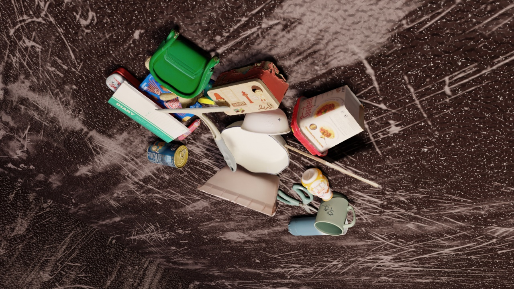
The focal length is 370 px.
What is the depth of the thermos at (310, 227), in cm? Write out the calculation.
Edges: (288, 229), (347, 228)
Real size across the view ≈ 19.9 cm
Apparent size = √((347 − 288)² + (229 − 228)²) = 59 px
Depth = focal length × real size / apparent size = 370 × 19.9 / 59 = 124.8 cm
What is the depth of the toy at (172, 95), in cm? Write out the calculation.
Edges: (146, 59), (201, 96)
Real size across the view ≈ 16.2 cm
Apparent size = √((201 − 146)² + (96 − 59)²) = 66 px
Depth = focal length × real size / apparent size = 370 × 16.2 / 66 = 90.8 cm
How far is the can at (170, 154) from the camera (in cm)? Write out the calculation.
Edges: (147, 150), (188, 157)
Real size across the view ≈ 13.4 cm
Apparent size = √((188 − 147)² + (157 − 150)²) = 42 px
Depth = focal length × real size / apparent size = 370 × 13.4 / 42 = 118.0 cm
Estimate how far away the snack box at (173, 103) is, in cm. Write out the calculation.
Edges: (141, 82), (193, 115)
Real size across the view ≈ 16.4 cm
Apparent size = √((193 − 141)² + (115 − 82)²) = 62 px
Depth = focal length × real size / apparent size = 370 × 16.4 / 62 = 97.9 cm
